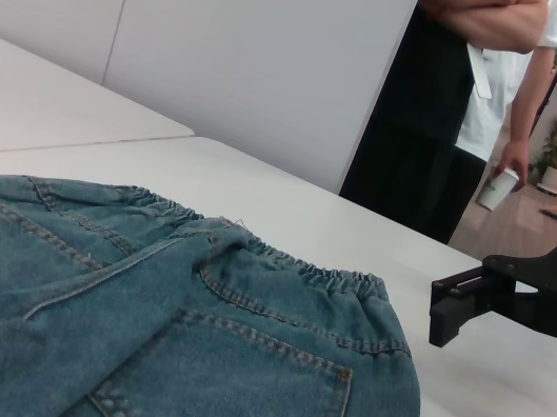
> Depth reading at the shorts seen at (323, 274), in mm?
around 475 millimeters
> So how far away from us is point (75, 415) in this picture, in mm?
around 275 millimeters
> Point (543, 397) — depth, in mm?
around 448 millimeters
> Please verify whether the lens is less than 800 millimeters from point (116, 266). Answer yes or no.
yes
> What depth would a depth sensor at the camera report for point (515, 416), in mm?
around 410 millimeters
